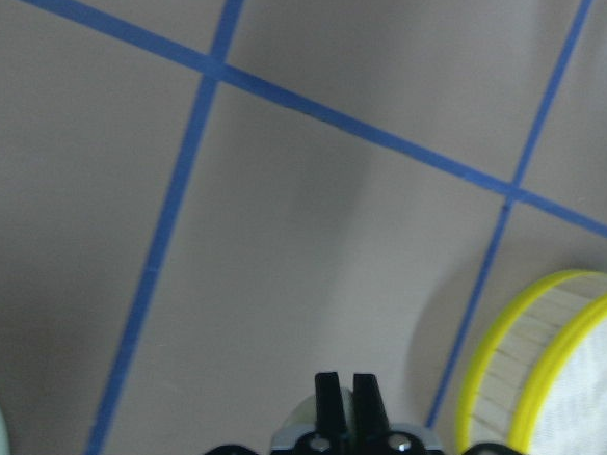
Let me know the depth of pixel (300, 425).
Pixel (300, 425) sits about 125 millimeters away.
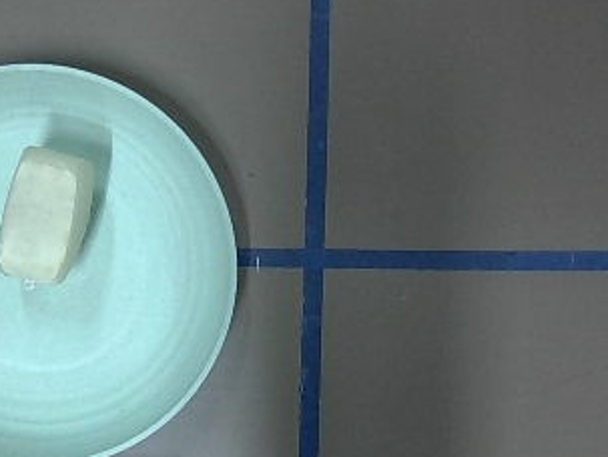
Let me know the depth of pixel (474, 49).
Pixel (474, 49) sits about 478 millimeters away.
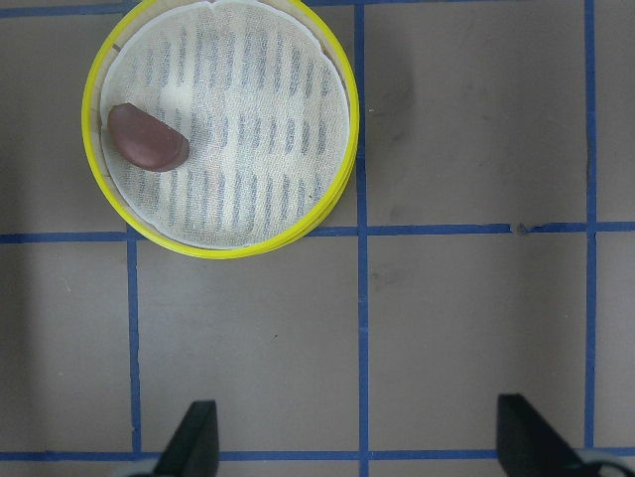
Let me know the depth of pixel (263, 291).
Pixel (263, 291) sits about 485 millimeters away.
